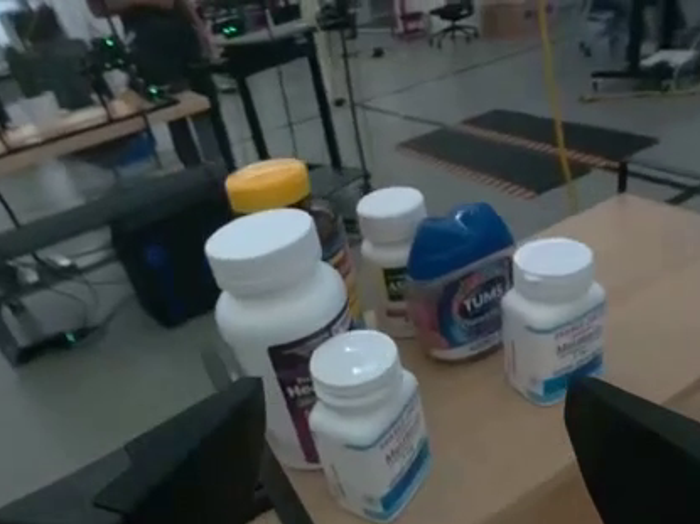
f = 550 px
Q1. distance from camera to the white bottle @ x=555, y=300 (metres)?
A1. 0.273 m.

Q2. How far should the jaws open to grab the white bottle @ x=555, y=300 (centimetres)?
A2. 5.2 cm.

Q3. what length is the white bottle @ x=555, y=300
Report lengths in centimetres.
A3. 9.1 cm.

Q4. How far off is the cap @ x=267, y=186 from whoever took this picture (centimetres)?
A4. 29.4 cm.

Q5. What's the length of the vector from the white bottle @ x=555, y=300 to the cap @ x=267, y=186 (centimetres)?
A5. 16.2 cm.

